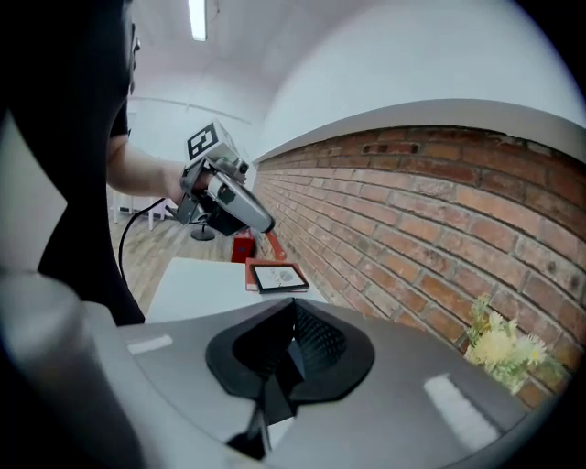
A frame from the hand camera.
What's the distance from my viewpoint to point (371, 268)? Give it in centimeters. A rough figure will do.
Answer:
40 cm
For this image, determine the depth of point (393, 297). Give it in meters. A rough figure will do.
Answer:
0.32 m
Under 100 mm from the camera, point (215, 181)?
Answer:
no
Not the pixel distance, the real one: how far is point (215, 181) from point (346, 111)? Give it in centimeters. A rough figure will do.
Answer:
52 cm
